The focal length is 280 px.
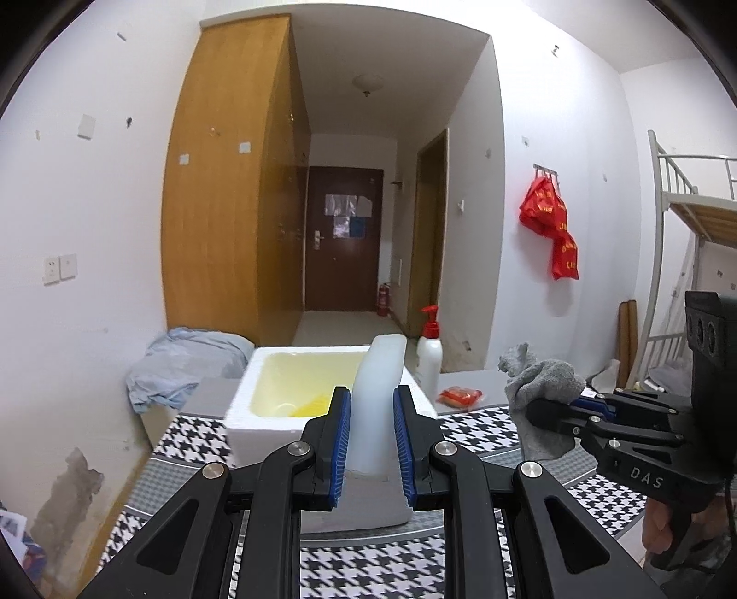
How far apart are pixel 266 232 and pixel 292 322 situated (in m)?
1.371

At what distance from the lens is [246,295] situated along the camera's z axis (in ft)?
4.459

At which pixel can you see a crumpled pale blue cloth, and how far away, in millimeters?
(184, 364), 1062 millimeters

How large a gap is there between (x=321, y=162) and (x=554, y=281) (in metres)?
3.299

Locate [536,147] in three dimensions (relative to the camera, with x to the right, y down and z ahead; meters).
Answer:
(0.969, -1.009, 1.217)

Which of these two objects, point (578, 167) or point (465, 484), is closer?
point (465, 484)

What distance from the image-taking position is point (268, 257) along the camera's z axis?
5.197 feet

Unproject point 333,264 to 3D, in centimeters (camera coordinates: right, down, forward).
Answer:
(-51.3, -77.7, 385.0)

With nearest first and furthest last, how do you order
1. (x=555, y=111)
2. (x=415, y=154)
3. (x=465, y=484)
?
(x=465, y=484)
(x=555, y=111)
(x=415, y=154)

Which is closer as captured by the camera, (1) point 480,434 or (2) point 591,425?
(2) point 591,425

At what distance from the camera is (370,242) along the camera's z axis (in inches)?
151.05

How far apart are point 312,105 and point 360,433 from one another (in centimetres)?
339.3

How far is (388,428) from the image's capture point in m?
0.114

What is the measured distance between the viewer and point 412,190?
9.385 ft

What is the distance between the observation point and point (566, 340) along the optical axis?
1604 millimetres

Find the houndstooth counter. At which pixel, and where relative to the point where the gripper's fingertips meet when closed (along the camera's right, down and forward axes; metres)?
(484,433), offset (0.196, 0.160, 0.303)

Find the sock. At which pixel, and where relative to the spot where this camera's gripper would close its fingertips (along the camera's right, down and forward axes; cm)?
[544,392], offset (10.8, 1.0, 1.9)

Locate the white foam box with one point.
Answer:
[258, 415]

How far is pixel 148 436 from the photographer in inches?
39.01

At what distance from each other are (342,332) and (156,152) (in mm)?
2588

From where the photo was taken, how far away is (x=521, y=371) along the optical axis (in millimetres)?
185

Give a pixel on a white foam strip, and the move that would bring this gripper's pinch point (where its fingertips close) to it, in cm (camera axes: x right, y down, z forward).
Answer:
(377,396), offset (0.3, -0.1, -0.8)
